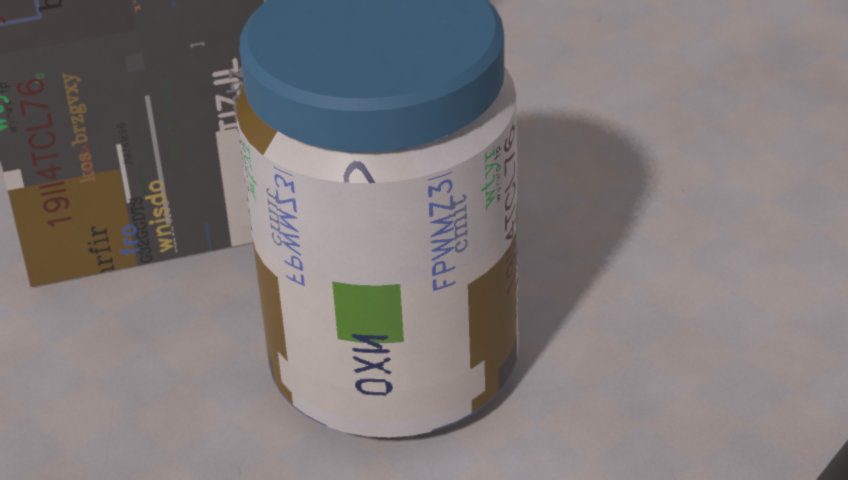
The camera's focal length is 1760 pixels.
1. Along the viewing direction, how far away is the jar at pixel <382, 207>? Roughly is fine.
40 centimetres
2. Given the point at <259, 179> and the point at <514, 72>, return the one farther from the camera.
The point at <514, 72>
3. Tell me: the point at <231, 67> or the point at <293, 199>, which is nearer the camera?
The point at <293, 199>
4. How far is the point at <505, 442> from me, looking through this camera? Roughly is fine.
45 centimetres
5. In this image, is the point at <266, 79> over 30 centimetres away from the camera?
Yes
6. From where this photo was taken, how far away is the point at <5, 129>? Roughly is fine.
48 centimetres
